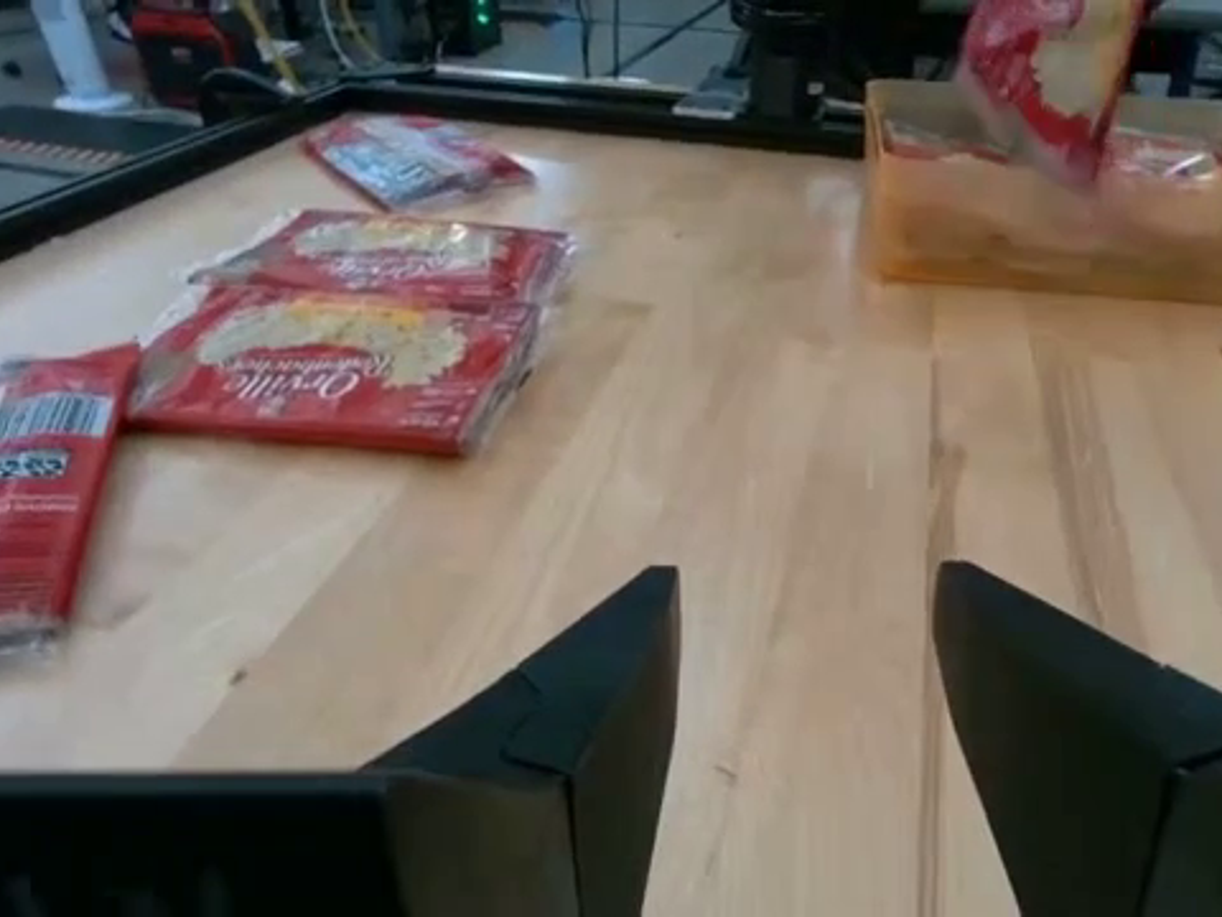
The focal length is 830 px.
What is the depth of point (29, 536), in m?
0.257
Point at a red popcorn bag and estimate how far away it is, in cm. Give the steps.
Position in the image: (273, 365)
Edges: (144, 358), (523, 381)
Apparent span = sqrt((523 - 144)^2 + (381 - 358)^2) = 380 px
True span ≈ 16.3 cm
Distance from the camera = focal length * true span / apparent span = 830 * 16.3 / 380 = 35.6 cm
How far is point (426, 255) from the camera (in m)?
0.437
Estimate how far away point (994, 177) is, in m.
0.419
